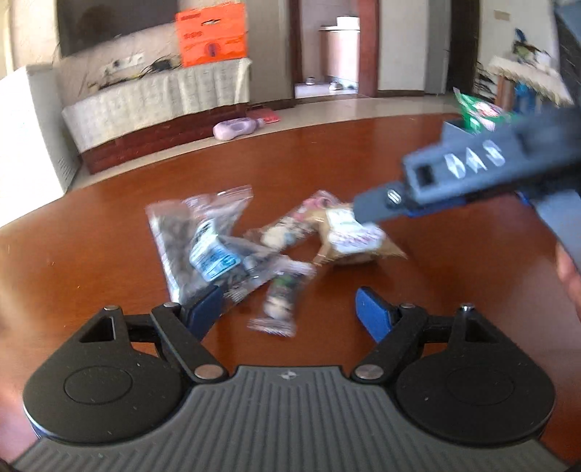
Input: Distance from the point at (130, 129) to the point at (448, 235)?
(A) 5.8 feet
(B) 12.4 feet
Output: (A)
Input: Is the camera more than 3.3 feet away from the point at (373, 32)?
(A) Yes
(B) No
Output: (A)
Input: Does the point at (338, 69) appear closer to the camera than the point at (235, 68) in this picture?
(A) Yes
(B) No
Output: (B)
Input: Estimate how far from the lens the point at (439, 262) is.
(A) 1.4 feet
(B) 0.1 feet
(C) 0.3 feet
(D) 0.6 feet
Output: (D)
